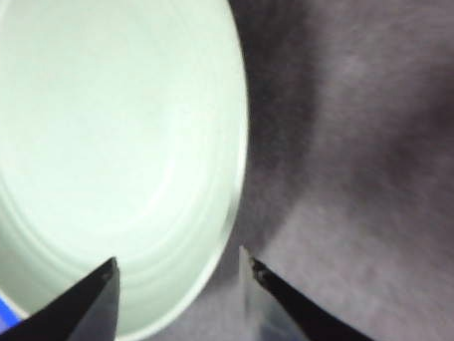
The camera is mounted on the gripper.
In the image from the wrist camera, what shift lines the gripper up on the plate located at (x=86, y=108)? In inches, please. Shift it 1.8 inches to the left and 1.2 inches up.
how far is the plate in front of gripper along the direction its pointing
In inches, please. 3.6 inches in the pointing direction.
